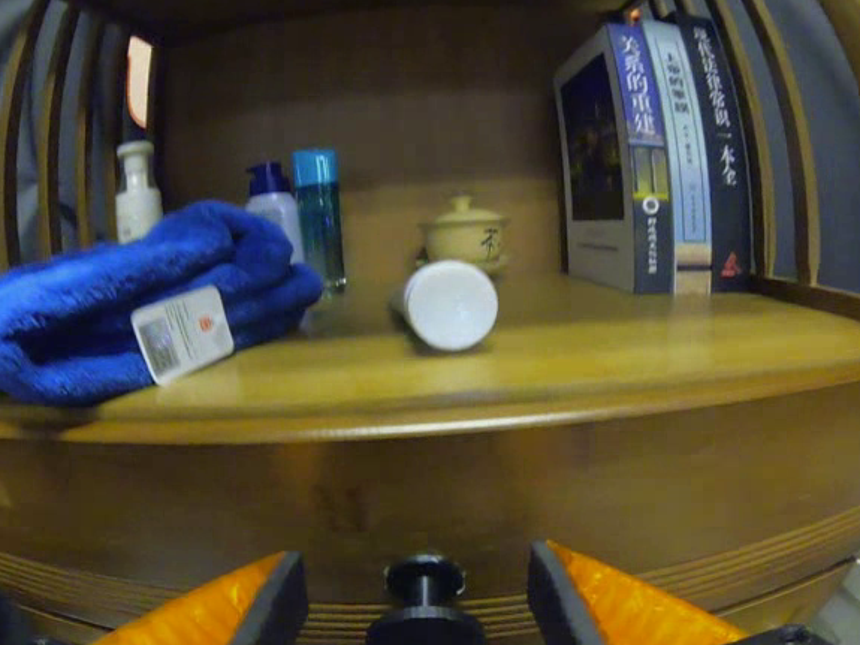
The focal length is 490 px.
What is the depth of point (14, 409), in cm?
16.5
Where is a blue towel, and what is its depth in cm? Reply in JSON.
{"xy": [41, 341], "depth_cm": 14.3}
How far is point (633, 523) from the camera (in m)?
0.165
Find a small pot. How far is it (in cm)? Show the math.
Location: (467, 232)
Edges: (422, 223), (503, 238)
Span in the image = √((503 - 422)² + (238 - 223)²) = 82 px
True span ≈ 7.2 cm
Distance = focal length · true span / span in the image = 490 · 7.2 / 82 = 43.0 cm
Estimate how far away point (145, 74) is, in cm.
38.8
